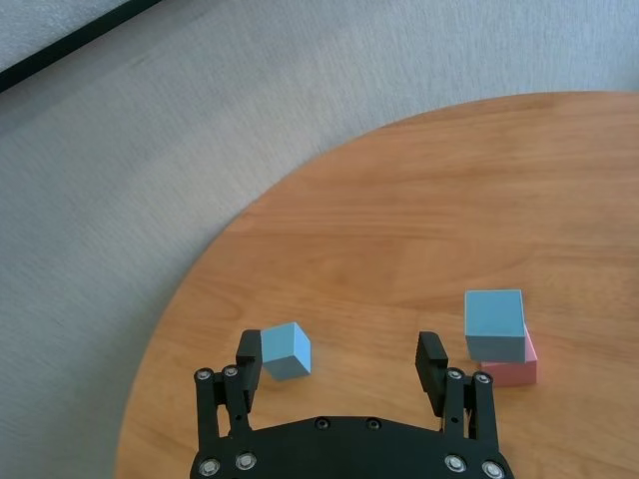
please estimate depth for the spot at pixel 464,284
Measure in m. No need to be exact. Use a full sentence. The spot at pixel 464,284 lies at roughly 0.31 m from the camera.
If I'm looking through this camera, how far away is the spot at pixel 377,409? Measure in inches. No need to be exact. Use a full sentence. In this image, the depth of the spot at pixel 377,409 is roughly 10 in.
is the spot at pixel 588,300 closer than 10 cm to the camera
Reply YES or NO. NO
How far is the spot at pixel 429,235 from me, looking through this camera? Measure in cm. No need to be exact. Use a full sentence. Looking through the camera, the spot at pixel 429,235 is about 36 cm away.
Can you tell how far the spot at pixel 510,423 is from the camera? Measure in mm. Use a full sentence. The depth of the spot at pixel 510,423 is 229 mm.
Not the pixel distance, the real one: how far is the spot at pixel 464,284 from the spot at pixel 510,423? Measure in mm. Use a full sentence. A straight line from the spot at pixel 464,284 to the spot at pixel 510,423 would be 107 mm long.
